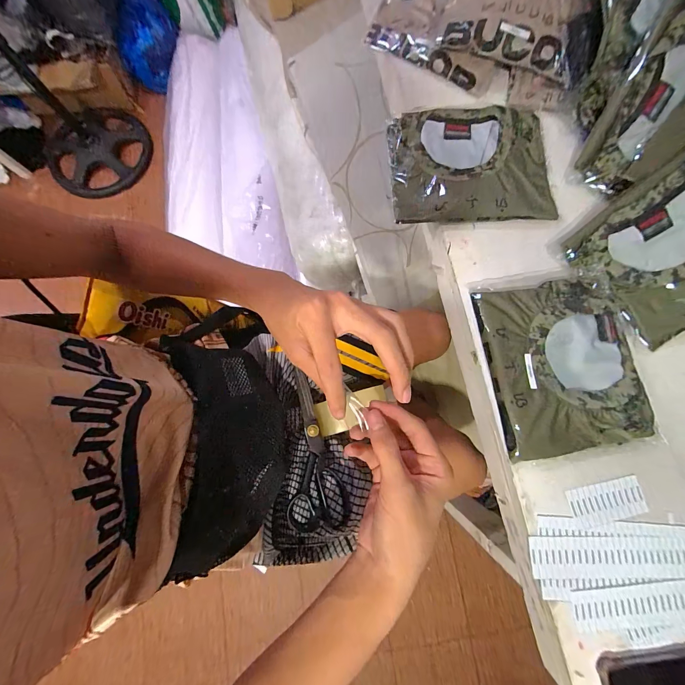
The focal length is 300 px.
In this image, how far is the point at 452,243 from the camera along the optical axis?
0.440 m

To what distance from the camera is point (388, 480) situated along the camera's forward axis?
0.222 meters

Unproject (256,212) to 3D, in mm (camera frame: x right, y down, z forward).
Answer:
(-340, -517, 1203)

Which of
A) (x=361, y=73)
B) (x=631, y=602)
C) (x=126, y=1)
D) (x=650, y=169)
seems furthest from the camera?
(x=126, y=1)

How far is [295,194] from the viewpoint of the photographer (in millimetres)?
953

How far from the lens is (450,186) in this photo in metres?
0.441

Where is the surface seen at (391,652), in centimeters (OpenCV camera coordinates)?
(18.4, 117.1, 114.5)

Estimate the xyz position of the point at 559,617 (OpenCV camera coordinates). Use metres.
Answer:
(0.251, 0.317, 0.350)

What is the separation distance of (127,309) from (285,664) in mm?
414

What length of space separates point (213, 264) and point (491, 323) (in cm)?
33.9

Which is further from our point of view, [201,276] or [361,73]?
[361,73]

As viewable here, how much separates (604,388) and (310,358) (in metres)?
0.378

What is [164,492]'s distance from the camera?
29.5cm

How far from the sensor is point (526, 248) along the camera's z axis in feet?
1.438

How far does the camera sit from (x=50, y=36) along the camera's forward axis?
1207 mm

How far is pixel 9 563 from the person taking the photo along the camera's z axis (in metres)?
0.172

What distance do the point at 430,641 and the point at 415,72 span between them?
5.396 ft

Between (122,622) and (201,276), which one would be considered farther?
(122,622)

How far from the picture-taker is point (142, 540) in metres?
0.289

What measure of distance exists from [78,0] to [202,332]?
5.542 feet

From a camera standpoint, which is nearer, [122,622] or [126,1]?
[122,622]

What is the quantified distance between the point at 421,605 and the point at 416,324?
3.911 ft

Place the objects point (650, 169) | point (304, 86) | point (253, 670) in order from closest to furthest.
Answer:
point (253, 670) → point (650, 169) → point (304, 86)
